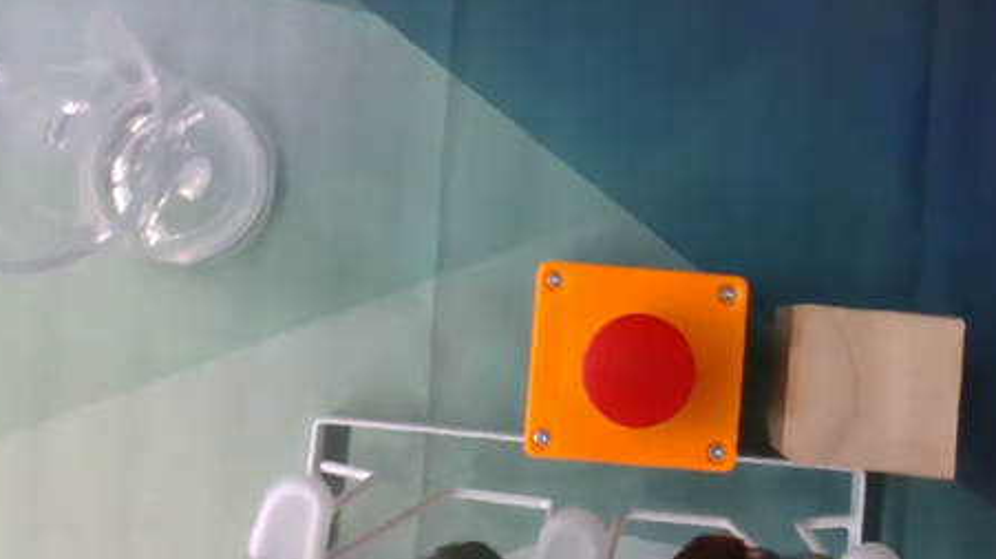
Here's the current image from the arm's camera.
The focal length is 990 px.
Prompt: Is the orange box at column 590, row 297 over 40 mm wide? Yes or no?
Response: yes

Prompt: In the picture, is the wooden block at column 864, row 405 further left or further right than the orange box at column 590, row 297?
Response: right

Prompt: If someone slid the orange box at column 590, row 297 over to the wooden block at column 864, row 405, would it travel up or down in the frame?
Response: down

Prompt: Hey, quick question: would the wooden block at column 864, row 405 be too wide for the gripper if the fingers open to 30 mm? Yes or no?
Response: yes

